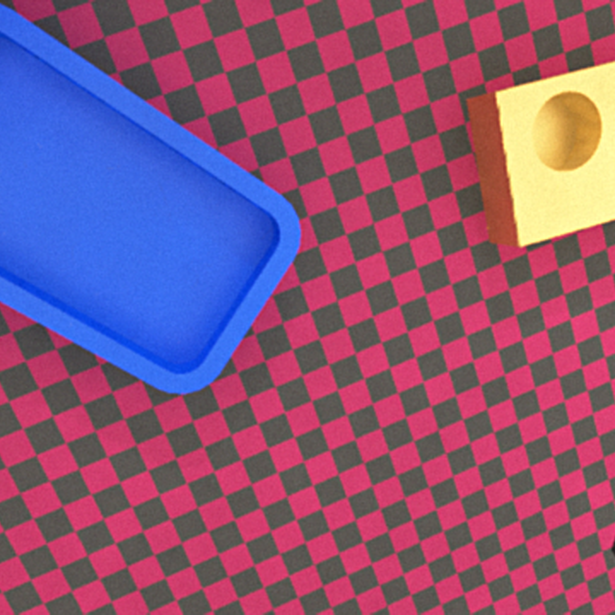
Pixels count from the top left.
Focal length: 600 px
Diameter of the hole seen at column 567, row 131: 2.8 centimetres
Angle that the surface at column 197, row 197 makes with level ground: 0°
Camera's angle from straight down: 18°
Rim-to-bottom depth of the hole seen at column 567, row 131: 1.4 centimetres
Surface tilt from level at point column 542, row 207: 0°
